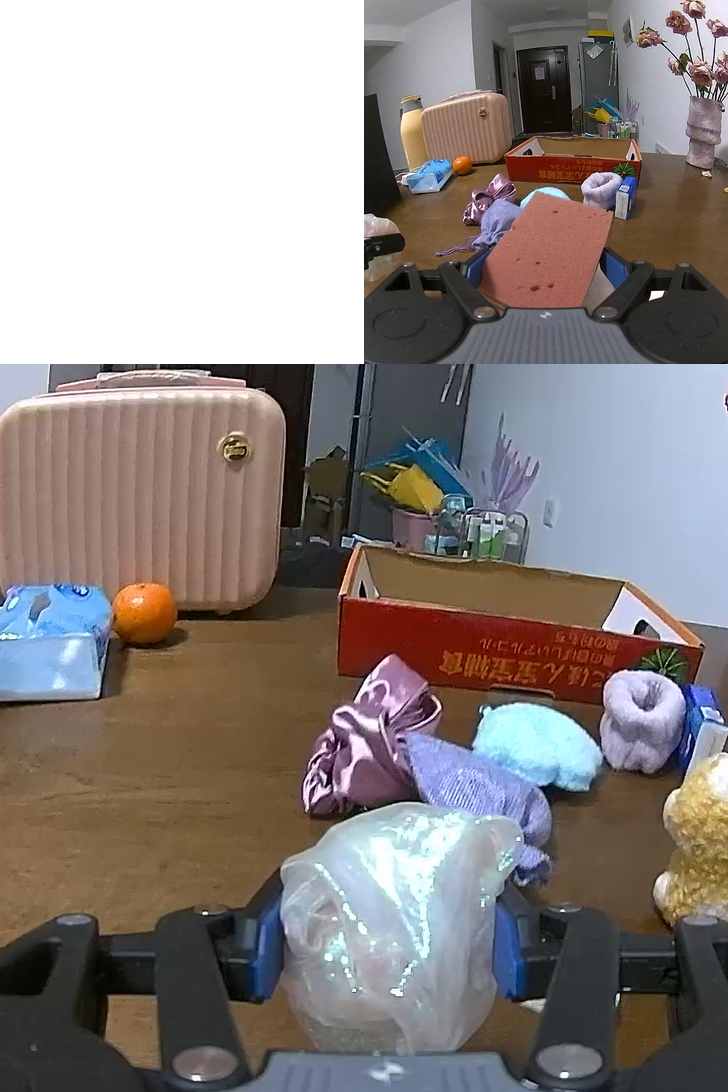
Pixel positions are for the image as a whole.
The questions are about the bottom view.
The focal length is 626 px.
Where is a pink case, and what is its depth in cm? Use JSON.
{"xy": [135, 498], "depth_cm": 54.0}
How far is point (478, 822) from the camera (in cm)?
12.9
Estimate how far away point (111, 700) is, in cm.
44.5
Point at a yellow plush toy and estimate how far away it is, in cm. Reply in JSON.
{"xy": [704, 838], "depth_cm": 23.7}
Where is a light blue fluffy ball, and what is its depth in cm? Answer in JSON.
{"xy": [534, 743], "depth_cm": 38.7}
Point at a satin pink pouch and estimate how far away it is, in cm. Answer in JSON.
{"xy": [359, 738], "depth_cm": 34.3}
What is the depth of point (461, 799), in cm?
31.0
